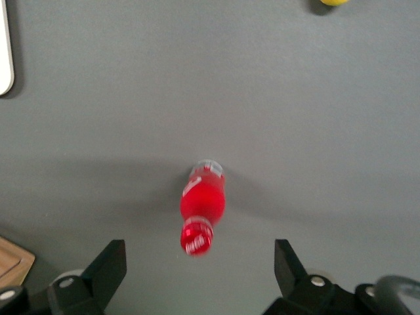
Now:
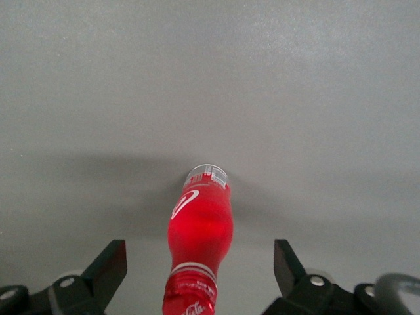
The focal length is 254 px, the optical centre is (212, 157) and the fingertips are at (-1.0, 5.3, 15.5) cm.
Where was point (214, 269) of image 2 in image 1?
[212, 223]
